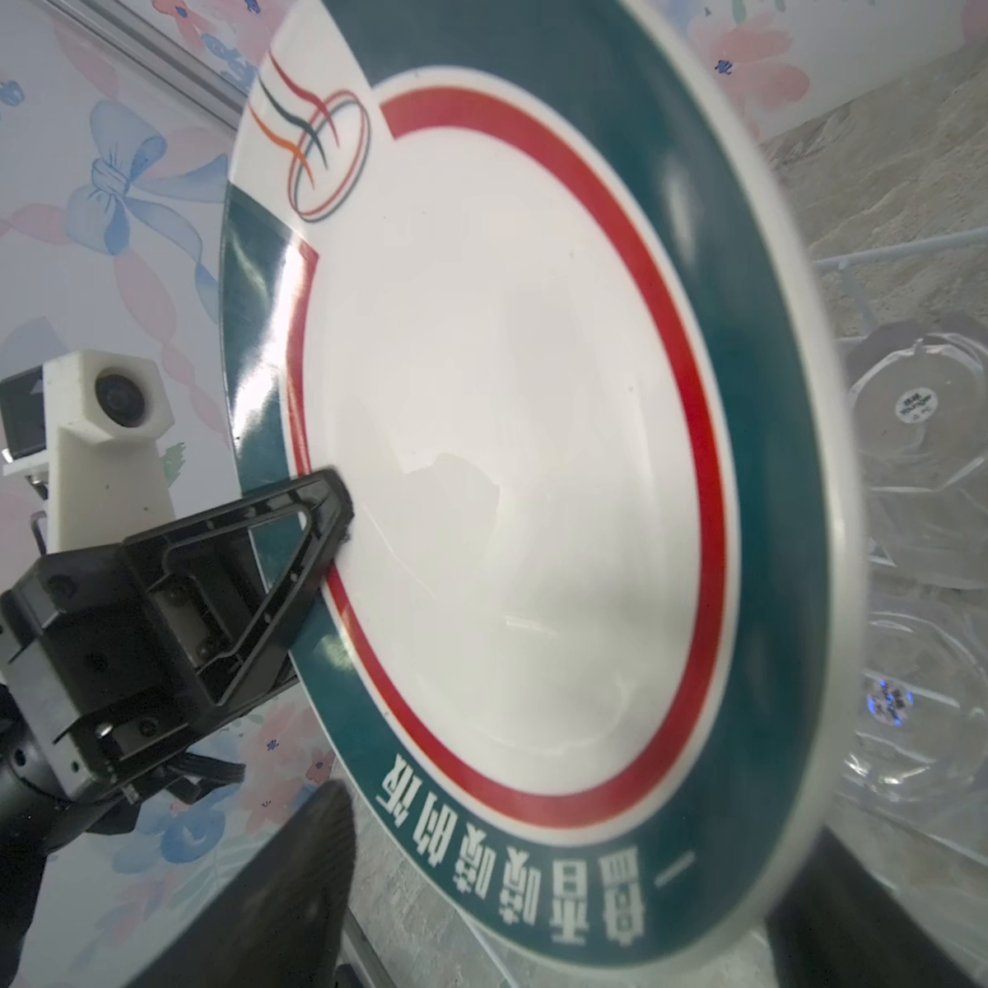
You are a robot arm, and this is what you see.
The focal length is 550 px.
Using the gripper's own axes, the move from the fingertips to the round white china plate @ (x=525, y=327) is 0.00 meters to the left, 0.07 meters up and 0.05 meters forward.
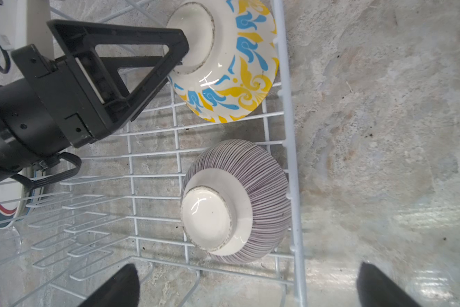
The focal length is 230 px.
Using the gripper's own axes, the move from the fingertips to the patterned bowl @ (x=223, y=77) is 0.02 meters to the left, 0.05 meters up and 0.13 meters forward.
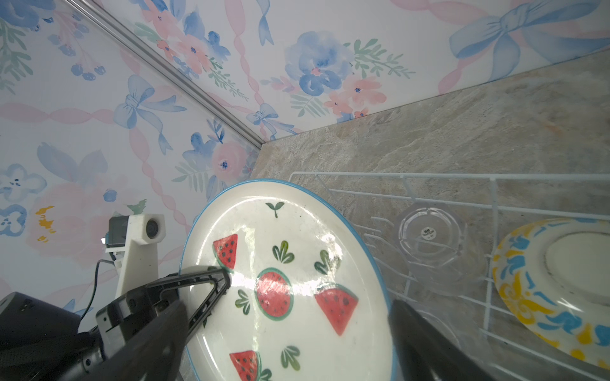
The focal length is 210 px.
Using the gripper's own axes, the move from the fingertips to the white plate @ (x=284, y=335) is 0.00 meters to the left, 0.09 meters down and 0.05 meters forward.
